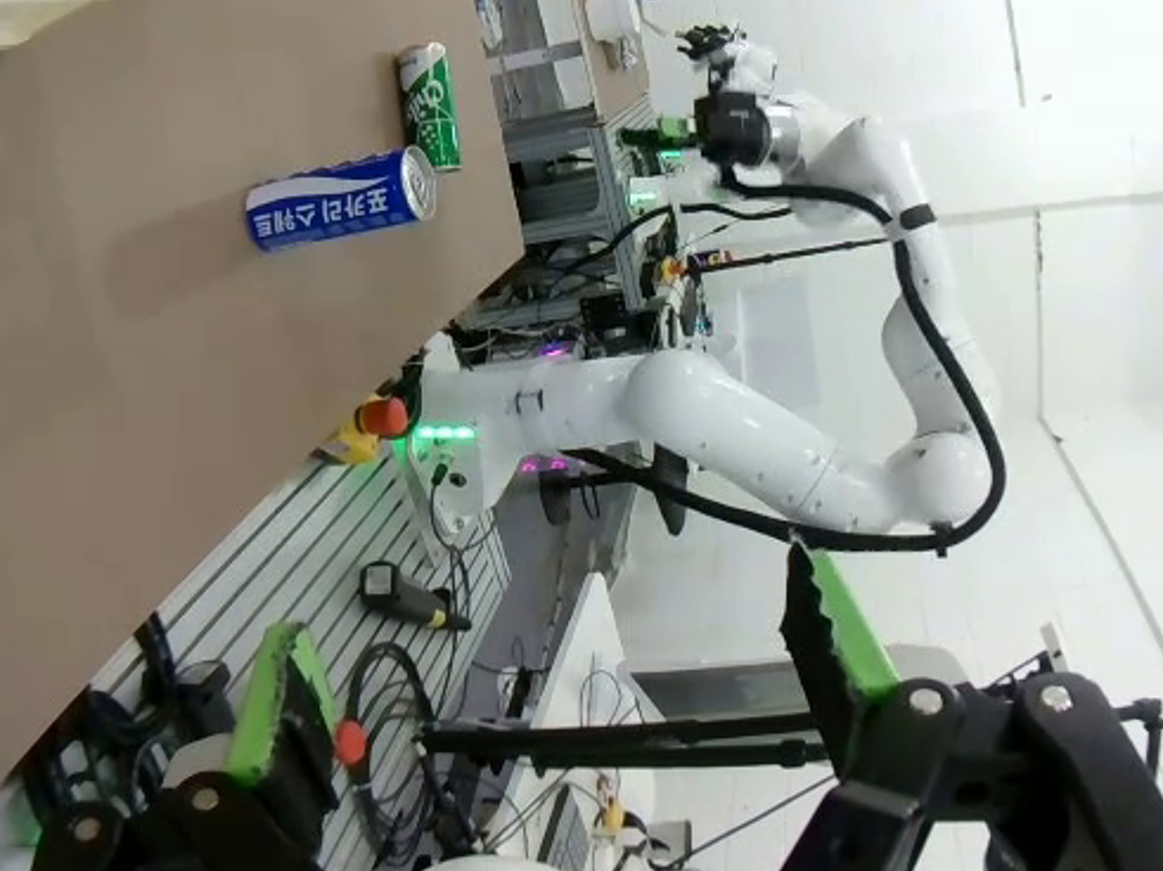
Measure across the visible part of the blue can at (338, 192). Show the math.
Actual size ≈ 4.7 cm
Edges: (332, 167), (348, 232)
Size in pixels = √((348 − 332)² + (232 − 167)²) = 67 px
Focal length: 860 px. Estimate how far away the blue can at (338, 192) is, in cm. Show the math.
Distance from the camera = focal length × actual size / size in pixels = 860 × 4.7 / 67 = 60.3 cm
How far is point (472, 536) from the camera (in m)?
1.141
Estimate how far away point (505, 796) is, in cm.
97.2
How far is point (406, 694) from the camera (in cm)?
97.3
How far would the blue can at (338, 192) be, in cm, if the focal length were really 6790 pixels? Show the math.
Distance from the camera = focal length × actual size / size in pixels = 6790 × 4.7 / 67 = 476.3 cm
